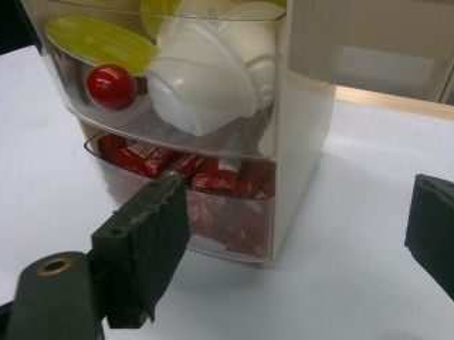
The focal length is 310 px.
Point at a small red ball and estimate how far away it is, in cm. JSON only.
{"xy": [111, 85], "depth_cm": 11.1}
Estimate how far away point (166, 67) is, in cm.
12.1
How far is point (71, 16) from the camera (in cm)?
13.8
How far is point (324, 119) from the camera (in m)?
0.249
